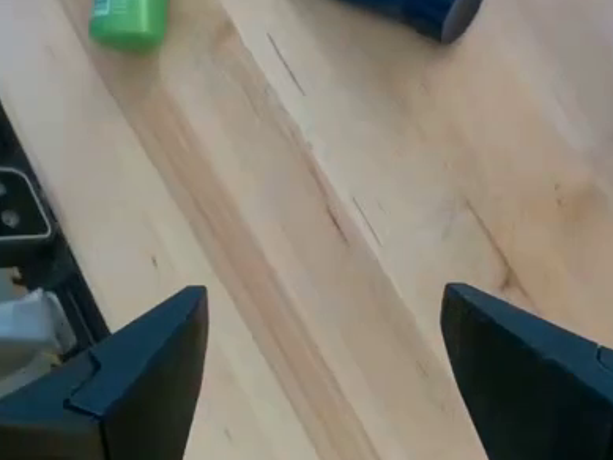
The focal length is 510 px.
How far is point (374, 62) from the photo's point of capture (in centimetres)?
23.2

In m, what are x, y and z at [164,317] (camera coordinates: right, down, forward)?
(-0.025, 0.015, 0.088)

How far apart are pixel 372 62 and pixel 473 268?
102 millimetres

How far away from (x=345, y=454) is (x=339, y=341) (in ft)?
0.17

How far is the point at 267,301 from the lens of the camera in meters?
0.24

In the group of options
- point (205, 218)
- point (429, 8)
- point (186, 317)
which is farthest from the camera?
point (205, 218)

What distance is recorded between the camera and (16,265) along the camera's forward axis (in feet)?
0.86

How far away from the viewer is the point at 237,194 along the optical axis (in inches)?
9.86

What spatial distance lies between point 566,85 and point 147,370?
0.20 meters

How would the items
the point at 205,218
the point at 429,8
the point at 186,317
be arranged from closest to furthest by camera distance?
the point at 186,317, the point at 429,8, the point at 205,218

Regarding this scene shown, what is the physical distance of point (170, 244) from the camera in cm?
26.1

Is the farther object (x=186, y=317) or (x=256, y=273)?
(x=256, y=273)

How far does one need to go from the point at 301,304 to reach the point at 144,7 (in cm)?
15.6

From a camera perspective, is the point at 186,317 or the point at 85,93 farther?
the point at 85,93

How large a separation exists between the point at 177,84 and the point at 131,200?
65mm

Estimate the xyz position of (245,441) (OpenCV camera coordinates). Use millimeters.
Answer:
(-30, 102, 247)

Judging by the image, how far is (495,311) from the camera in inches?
3.80

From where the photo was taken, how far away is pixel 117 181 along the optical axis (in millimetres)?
271

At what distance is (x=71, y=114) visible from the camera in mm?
280

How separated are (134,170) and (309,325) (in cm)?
12.2

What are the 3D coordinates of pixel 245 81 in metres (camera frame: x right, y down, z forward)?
(-0.030, -0.073, 0.250)

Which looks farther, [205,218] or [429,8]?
[205,218]

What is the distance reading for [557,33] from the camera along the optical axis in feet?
0.69
